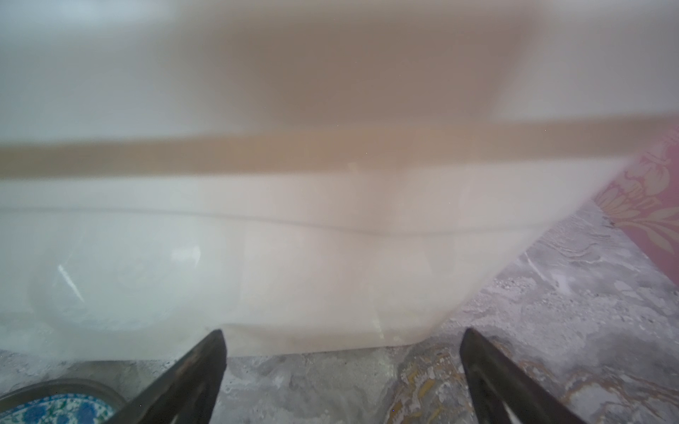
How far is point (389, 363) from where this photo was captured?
15.7 centimetres

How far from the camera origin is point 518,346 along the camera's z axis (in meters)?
0.162

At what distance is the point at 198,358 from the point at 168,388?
1.3 cm

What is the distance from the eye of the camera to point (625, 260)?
0.203m

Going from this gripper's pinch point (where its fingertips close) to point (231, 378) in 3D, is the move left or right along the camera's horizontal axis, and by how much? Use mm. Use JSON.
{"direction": "left", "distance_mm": 70}

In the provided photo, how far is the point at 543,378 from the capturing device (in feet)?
0.492

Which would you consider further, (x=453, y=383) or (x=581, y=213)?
(x=581, y=213)

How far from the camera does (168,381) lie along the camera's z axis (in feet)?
0.230

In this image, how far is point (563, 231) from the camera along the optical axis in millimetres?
224

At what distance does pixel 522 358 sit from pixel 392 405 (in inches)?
3.61

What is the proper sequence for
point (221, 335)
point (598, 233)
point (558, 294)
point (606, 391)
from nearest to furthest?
point (221, 335), point (606, 391), point (558, 294), point (598, 233)

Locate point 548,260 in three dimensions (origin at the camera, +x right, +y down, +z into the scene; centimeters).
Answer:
(17.6, 4.3, 20.3)

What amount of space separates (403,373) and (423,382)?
0.042 feet

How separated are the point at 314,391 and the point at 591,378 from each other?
17.4cm

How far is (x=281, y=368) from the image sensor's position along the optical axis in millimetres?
156

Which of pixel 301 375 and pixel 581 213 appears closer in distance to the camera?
pixel 301 375

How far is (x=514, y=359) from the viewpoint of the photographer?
0.157m

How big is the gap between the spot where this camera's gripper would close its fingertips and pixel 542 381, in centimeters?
14.8

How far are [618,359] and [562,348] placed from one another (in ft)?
0.109

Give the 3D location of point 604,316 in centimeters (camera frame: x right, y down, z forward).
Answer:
(19.2, 7.5, 17.4)

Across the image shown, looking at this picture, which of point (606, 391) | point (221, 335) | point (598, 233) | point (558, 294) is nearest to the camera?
point (221, 335)

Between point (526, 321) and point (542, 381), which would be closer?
point (542, 381)

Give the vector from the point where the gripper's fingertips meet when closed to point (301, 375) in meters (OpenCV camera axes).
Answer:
(-0.025, 0.051, 0.059)

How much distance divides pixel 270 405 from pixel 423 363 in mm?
99

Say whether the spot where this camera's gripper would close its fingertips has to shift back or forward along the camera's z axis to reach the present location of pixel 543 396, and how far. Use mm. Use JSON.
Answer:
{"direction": "back", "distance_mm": 35}

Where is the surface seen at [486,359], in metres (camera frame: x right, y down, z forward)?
(0.044, 0.044, 0.073)

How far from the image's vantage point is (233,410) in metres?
0.143
